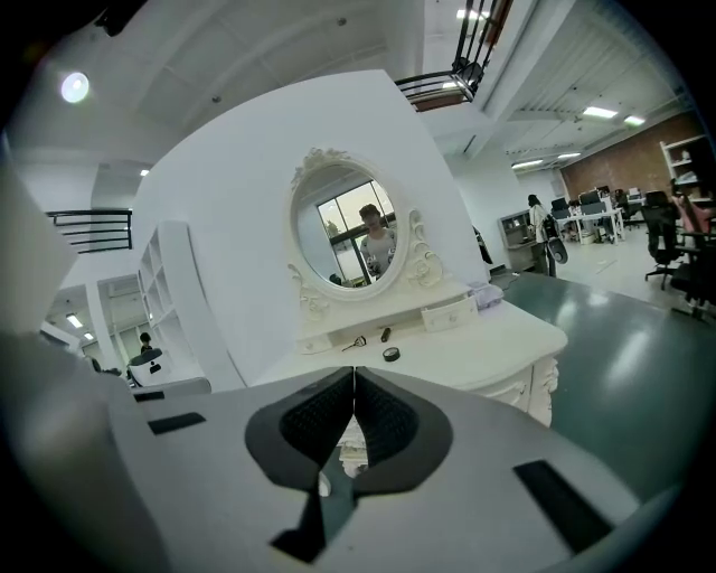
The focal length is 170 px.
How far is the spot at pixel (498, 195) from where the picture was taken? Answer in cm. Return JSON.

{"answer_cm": 252.7}

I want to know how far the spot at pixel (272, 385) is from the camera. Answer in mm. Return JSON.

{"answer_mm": 75}

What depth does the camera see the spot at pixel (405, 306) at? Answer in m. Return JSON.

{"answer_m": 0.590}

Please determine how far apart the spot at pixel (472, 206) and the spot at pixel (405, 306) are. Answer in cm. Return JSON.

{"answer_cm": 339.0}

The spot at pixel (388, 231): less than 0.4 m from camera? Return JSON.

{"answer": false}

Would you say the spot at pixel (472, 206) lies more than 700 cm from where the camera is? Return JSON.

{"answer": false}

